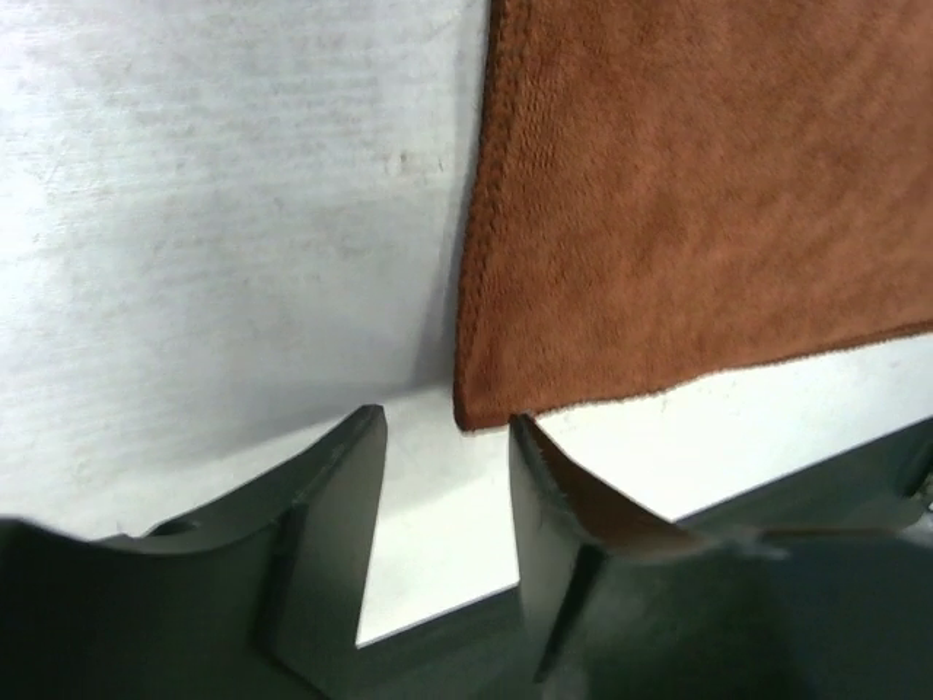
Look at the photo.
Laterally, the rust-brown terry towel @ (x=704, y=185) lies away from the gripper tips by 0.070m to the right.
Moving straight along its axis, the tool tip reaches the level of the rust-brown terry towel after 0.054m.
